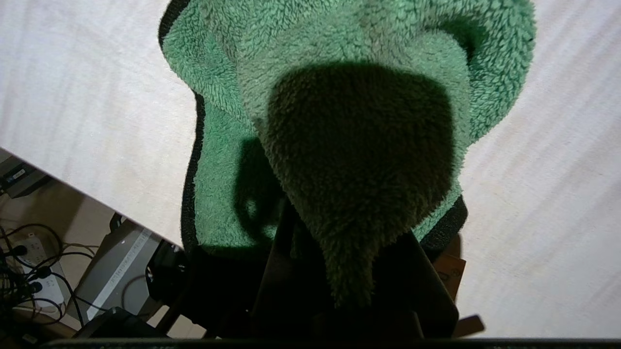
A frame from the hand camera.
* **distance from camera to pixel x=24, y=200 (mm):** 909
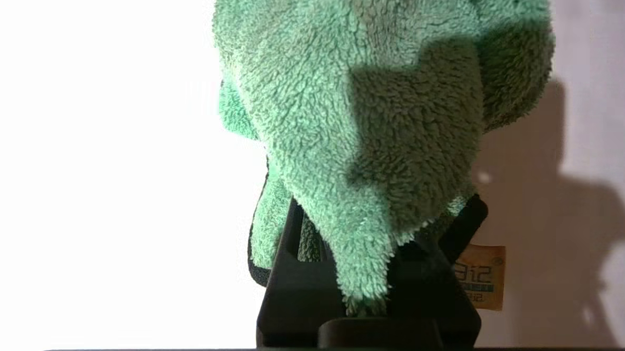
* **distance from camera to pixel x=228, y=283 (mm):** 231
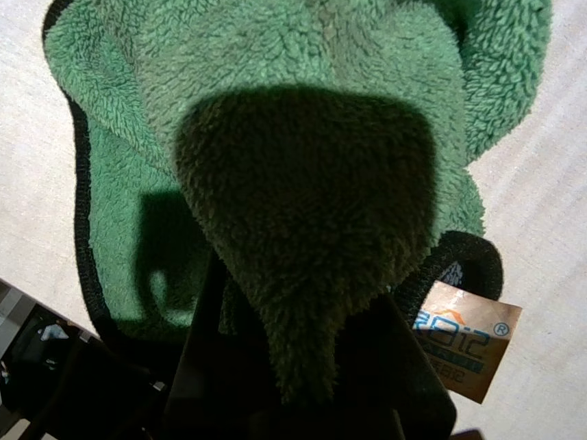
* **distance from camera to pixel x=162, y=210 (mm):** 132
